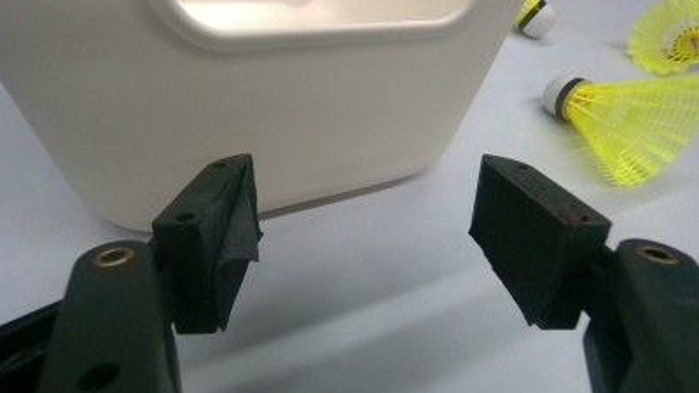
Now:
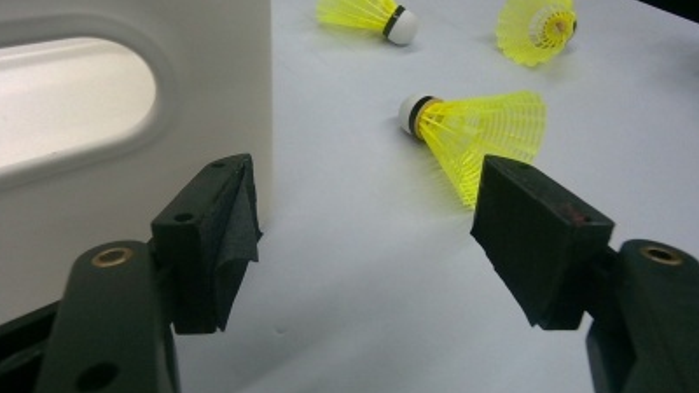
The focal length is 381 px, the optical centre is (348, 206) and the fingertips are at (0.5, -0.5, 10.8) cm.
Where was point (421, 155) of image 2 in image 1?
[563, 132]
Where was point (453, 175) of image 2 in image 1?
[601, 153]
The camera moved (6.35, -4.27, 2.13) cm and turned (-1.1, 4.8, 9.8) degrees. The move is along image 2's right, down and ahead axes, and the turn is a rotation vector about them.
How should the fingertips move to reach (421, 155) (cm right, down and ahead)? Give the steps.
Match in image 1: (563, 132)
Lens distortion: small
Corrected for the turn = (563, 132) rotated by (1.1, -4.8, -9.8) degrees = (508, 96)
Disparity in x = 508 - 421 = 87 px
Pixels from centre = 508 - 348 = 160 px
Depth = (focal length * move right - pixels from centre * move ahead) / disparity = (381 * 6.35 - 160 * 2.13) / 87 = (2419.35 - 340.8) / 87 = 2078.55 / 87 = 23.9 cm
Right of the camera = (x - centre x) * depth / focal length = (421 - 348) * 23.9 / 381 = 4.6 cm
Down from the camera = (y - centre y) * depth / focal length = (155 - 206) * 23.9 / 381 = -3.2 cm
From the fingertips = (right, down, depth) - fingertips = (4.6, -3.2, 23.9) - (0.5, -0.5, 10.8) = (4.1, -2.7, 13.1) cm
Between the fingers? no
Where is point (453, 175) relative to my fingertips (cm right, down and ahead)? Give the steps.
Match in image 1: (601, 153)
Lens distortion: small
Corrected for the turn = (601, 153) rotated by (1.1, -4.8, -9.8) degrees = (546, 110)
Disparity in x = 546 - 453 = 93 px
Pixels from centre = 546 - 348 = 198 px
Depth = (focal length * move right - pixels from centre * move ahead) / disparity = (381 * 6.35 - 198 * 2.13) / 93 = (2419.35 - 421.74) / 93 = 1997.61 / 93 = 21.5 cm
Right of the camera = (x - centre x) * depth / focal length = (453 - 348) * 21.5 / 381 = 5.9 cm
Down from the camera = (y - centre y) * depth / focal length = (175 - 206) * 21.5 / 381 = -1.7 cm
From the fingertips = (right, down, depth) - fingertips = (5.9, -1.7, 21.5) - (0.5, -0.5, 10.8) = (5.4, -1.2, 10.7) cm
Between the fingers? no
